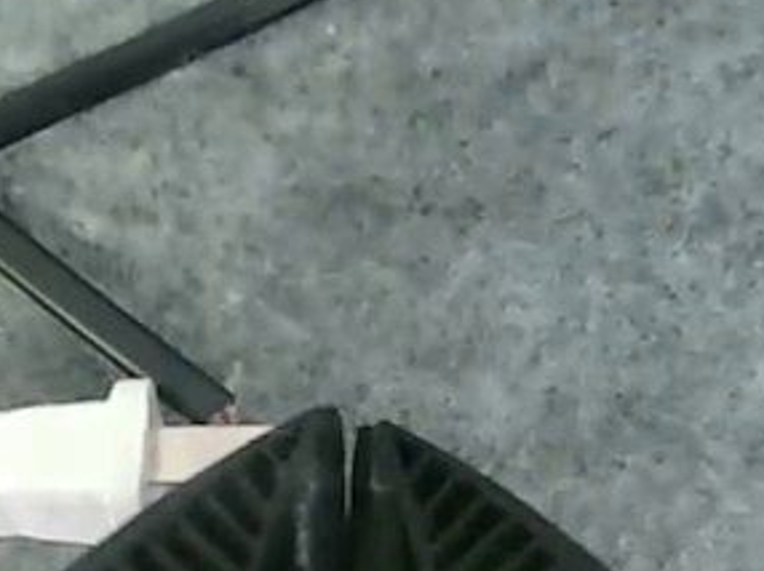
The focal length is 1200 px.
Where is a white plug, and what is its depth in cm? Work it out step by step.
Position in the image: (57, 473)
Endpoints: (11, 412), (35, 538)
Span in the image = √((35 − 11)² + (538 − 412)²) = 128 px
Real span ≈ 1.4 cm
Distance = focal length × real span / span in the image = 1200 × 1.4 / 128 = 13.1 cm
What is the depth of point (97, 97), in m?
0.139
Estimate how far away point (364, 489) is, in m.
0.118
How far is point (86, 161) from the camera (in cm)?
14.1
